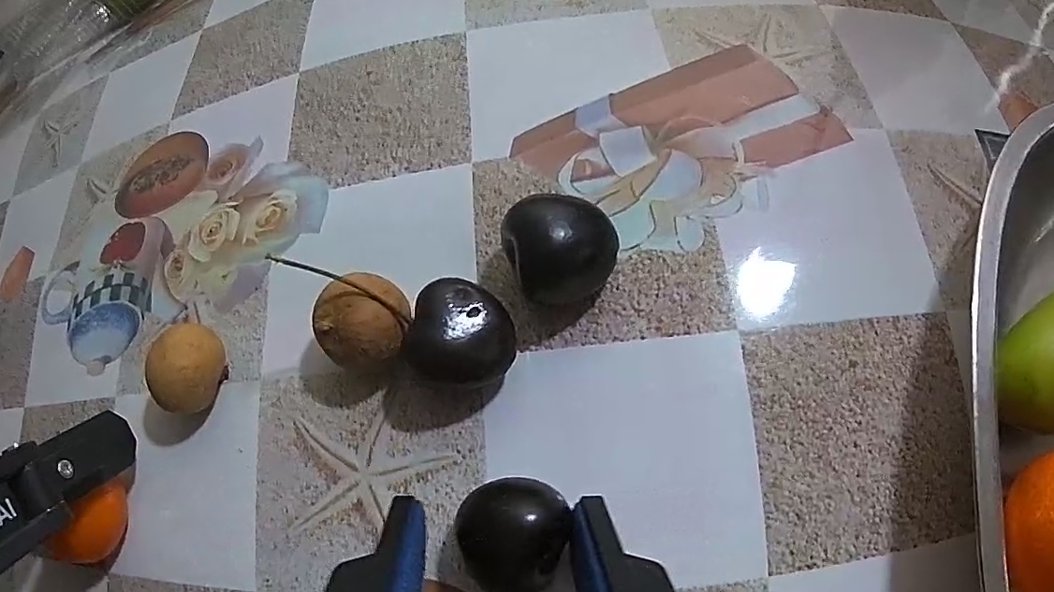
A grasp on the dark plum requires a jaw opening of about 1.0 inches.
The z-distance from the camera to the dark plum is 4.5 inches.
